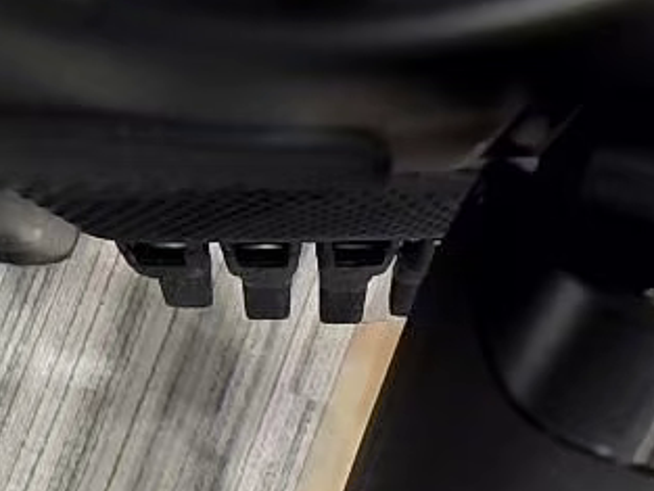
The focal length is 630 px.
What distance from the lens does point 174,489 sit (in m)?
0.531

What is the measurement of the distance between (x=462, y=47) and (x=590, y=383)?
0.033m

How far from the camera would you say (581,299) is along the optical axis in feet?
0.194

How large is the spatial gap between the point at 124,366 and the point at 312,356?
175 millimetres

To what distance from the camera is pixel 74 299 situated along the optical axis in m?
0.517

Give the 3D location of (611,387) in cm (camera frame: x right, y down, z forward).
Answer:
(2.7, 1.4, 6.0)

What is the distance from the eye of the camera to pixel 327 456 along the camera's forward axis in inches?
22.80

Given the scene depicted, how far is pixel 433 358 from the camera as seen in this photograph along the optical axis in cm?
7.2

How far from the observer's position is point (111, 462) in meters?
0.513

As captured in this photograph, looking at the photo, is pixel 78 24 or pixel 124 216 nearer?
pixel 78 24

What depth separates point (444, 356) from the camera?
0.071 metres

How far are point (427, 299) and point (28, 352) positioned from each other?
0.498 metres

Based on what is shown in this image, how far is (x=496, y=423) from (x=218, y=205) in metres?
0.051

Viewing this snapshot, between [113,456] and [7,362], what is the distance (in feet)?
0.373

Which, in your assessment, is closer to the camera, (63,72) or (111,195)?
(63,72)

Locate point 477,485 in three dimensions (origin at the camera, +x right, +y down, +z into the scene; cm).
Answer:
(1.7, 2.7, 6.8)

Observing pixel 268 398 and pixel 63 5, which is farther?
pixel 268 398

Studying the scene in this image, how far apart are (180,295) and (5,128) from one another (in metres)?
0.119

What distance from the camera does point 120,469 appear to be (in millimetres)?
514

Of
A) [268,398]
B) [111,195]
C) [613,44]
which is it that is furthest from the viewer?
[268,398]

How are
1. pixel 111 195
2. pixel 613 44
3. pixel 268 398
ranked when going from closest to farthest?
pixel 613 44
pixel 111 195
pixel 268 398

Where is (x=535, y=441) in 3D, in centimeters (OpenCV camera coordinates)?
(2.2, 2.0, 6.4)

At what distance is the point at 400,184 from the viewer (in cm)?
8.6
